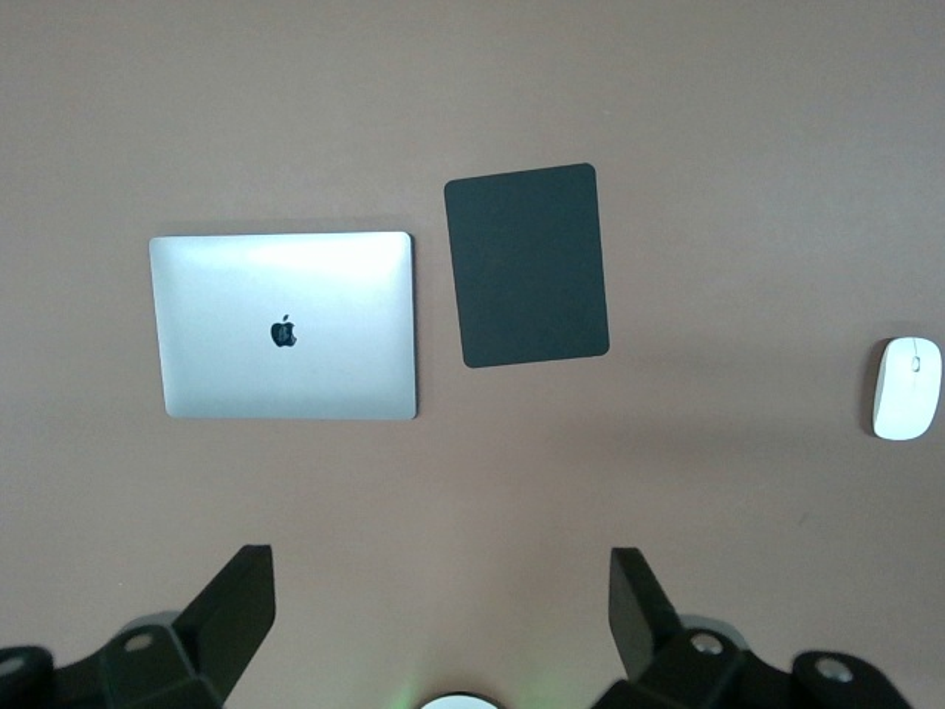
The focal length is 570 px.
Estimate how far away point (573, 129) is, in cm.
60.6
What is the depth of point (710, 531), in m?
0.66
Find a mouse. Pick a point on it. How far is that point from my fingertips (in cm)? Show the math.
Where the fingertips would meet: at (441, 577), depth ≈ 16.4 cm
Mouse: at (910, 368), depth ≈ 59.7 cm
Forward = object depth - fingertip depth = 59.7 - 16.4 = 43.3 cm
Right of the fingertips ≈ 46.7 cm
Down from the fingertips ≈ -5.4 cm
Distance = √(forward² + right² + down²) = √(43.3² + 46.7² + (-5.4)²) = 63.9 cm
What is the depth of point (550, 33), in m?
0.59
